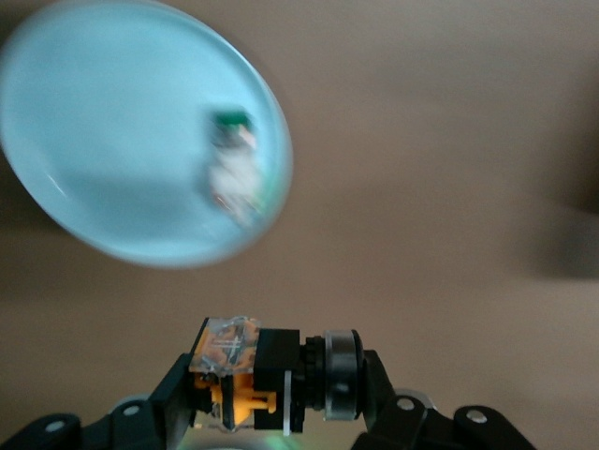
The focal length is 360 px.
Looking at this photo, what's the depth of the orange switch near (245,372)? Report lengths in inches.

around 5.0 inches

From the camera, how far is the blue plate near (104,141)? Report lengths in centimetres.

around 24.9 centimetres

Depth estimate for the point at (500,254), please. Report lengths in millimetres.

around 362 millimetres

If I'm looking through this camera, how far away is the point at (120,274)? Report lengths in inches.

around 12.5 inches

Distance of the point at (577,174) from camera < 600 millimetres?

yes

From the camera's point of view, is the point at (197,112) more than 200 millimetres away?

yes

